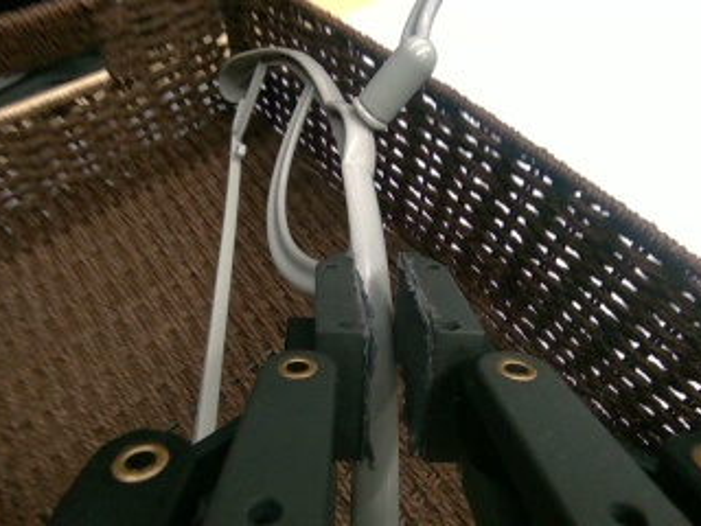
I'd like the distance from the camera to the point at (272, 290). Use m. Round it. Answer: Somewhere near 0.28 metres.
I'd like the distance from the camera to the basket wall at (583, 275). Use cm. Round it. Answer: It's roughly 22 centimetres from the lens.
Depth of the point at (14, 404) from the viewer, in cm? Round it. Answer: Depth: 24 centimetres.
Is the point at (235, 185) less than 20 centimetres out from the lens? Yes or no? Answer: No
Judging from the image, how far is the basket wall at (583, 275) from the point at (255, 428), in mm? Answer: ~199 millimetres
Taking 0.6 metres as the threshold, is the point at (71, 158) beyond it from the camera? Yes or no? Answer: No
